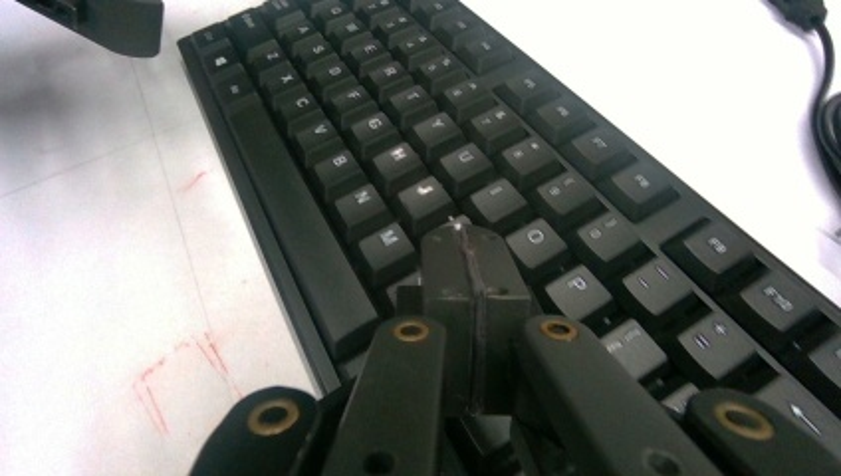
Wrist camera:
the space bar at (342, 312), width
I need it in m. Just about 0.015 metres.
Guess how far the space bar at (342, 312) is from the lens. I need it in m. I'd say 0.124 metres.
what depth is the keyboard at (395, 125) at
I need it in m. Approximately 0.166 metres.
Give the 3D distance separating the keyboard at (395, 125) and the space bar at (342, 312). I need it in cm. My estimate is 7.8 centimetres.
